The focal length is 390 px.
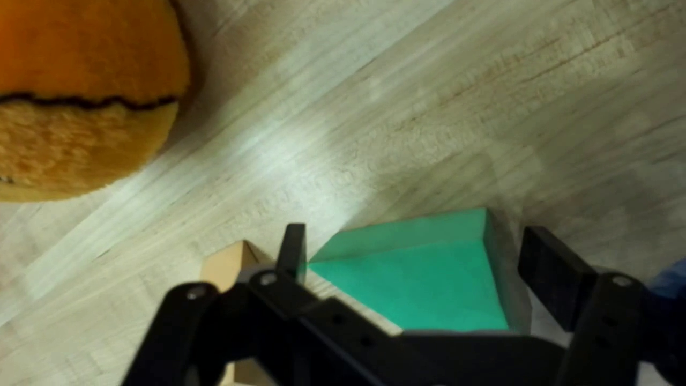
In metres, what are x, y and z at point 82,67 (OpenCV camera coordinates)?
(-0.094, -0.046, 0.141)

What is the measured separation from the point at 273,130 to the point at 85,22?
8.7cm

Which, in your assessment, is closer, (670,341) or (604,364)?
(604,364)

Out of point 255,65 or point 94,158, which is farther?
point 255,65

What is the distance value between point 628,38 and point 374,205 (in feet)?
0.387

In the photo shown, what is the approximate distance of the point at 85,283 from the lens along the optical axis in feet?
0.959

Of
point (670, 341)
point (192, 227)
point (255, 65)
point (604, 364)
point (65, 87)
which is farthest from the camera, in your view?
point (192, 227)

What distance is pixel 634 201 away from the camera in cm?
15.4

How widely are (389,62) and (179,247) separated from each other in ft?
0.558

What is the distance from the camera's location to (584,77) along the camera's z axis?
0.485ft

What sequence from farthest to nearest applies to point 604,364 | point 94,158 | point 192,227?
point 192,227
point 94,158
point 604,364

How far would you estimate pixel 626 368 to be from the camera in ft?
0.245

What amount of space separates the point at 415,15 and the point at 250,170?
0.112 meters

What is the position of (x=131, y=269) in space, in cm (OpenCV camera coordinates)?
(-14.6, 5.2, 26.9)

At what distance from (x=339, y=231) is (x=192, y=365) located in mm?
124

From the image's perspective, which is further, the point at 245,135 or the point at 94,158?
the point at 245,135

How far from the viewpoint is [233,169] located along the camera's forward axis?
21.6 centimetres

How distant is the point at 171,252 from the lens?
0.821 ft

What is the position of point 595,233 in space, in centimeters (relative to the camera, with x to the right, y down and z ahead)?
(10.3, 1.6, 16.1)

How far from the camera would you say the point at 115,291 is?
0.924 feet

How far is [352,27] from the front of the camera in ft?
0.568

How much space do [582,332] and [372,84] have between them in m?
0.127

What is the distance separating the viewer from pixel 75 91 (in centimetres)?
14.2
